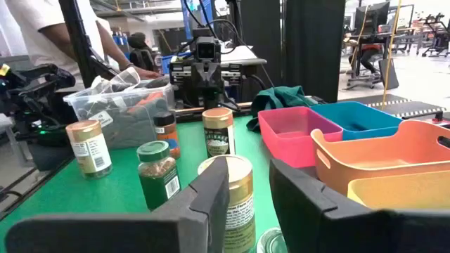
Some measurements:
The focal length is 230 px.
Prompt: To approach the jar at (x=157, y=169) from its side facing toward the gripper, should you come in from the right or left, in the camera's view?
Response: Right

Prompt: Relative to the jar, is steering to the left a move toward or away from it?
Response: Toward

